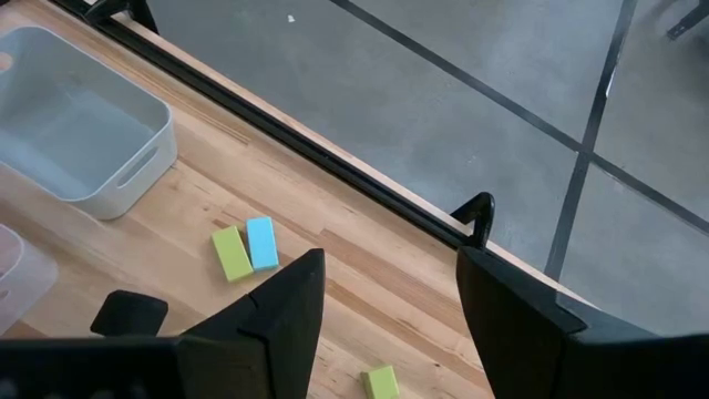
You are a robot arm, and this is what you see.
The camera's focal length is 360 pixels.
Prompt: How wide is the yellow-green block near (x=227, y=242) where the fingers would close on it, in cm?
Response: Roughly 2.9 cm.

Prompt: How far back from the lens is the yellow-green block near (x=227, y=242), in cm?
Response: It's roughly 41.6 cm from the lens.

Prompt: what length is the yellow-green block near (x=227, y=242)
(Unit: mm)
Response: I'd say 60 mm.

